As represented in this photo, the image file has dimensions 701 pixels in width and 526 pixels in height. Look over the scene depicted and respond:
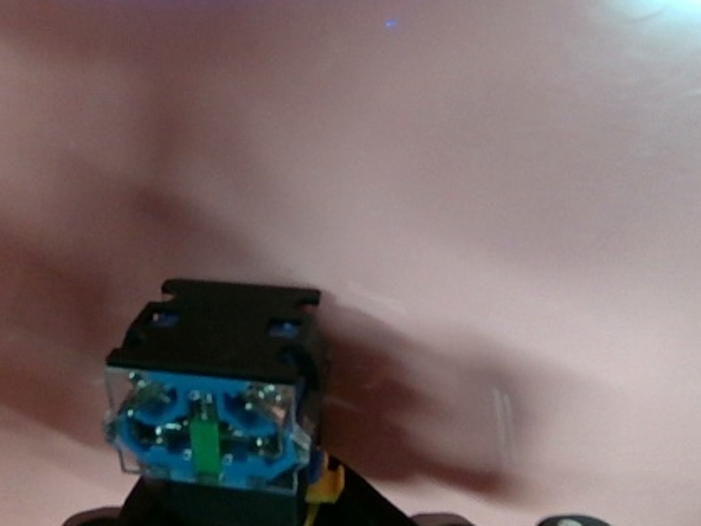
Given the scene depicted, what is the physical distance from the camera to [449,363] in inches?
5.36

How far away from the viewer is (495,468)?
14.9 centimetres

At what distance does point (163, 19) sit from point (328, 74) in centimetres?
3.0

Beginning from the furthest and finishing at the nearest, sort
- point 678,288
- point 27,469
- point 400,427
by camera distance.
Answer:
point 27,469
point 400,427
point 678,288

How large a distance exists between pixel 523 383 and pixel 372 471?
42mm

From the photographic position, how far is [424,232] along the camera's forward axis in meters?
0.122

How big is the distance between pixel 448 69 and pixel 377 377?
0.066m

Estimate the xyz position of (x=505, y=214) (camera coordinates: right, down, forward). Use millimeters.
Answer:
(27, -9, 118)

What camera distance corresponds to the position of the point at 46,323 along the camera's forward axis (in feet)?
0.466

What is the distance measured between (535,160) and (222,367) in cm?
6.3

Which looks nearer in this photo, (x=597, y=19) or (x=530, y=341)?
(x=597, y=19)

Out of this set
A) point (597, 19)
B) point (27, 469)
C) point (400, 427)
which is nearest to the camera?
point (597, 19)

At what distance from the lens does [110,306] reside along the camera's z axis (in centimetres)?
13.8

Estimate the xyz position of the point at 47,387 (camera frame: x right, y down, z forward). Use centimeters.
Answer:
(-7.3, 3.0, 15.2)

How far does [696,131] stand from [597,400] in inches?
2.24

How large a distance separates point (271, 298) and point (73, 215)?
4.4 cm

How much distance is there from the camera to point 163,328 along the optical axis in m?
0.113

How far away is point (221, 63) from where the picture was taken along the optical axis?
4.31 inches

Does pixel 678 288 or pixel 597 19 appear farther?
pixel 678 288

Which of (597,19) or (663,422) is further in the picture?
(663,422)

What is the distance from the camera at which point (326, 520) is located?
129 millimetres

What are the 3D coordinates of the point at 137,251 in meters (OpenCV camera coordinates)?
(-0.044, -0.002, 0.130)

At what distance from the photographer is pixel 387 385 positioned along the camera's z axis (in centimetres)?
14.1
